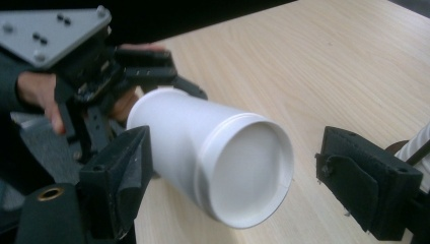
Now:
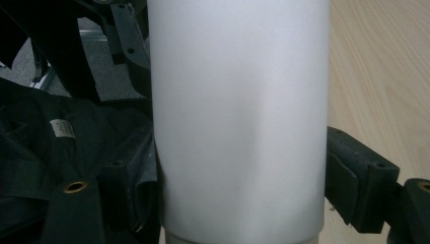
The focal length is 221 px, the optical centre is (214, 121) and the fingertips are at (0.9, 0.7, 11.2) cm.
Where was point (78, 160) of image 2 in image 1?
out of view
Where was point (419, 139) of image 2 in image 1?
[316, 137]
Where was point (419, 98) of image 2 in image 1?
[309, 104]
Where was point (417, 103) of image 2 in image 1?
[309, 109]
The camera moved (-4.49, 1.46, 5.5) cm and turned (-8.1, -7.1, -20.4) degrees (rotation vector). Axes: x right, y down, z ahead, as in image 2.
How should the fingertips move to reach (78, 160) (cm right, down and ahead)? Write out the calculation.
Match in image 1: out of view, so can't triangulate
Estimated depth ≈ 29.3 cm
Right of the camera ≈ -18.2 cm
Down from the camera ≈ 5.1 cm
From the fingertips = (right, down, depth) − fingertips = (-18.2, 5.1, 29.3) − (0.9, 0.7, 11.2) = (-19.1, 4.4, 18.1) cm
Between the fingers? no
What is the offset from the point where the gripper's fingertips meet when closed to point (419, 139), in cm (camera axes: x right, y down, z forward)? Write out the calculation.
Match in image 1: (316, 137)
Lens distortion: small
With the camera's turn undone = (316, 137) rotated by (8.1, 7.1, 20.4) degrees = (342, 148)
Disparity in x = 342 − 419 = -77 px
Pixels from centre = 342 − 214 = 128 px
Depth = (focal length × move right − pixels from centre × move ahead) / disparity = (221 × (-4.49) − 128 × 5.5) / (-77) = (-992.29 − 704) / (-77) = -1696.29 / (-77) = 22.0 cm
Right of the camera ≈ 20.6 cm
Down from the camera ≈ 1.8 cm
From the fingertips = (right, down, depth) − fingertips = (20.6, 1.8, 22.0) − (0.9, 0.7, 11.2) = (19.7, 1.1, 10.8) cm
Between the fingers? no
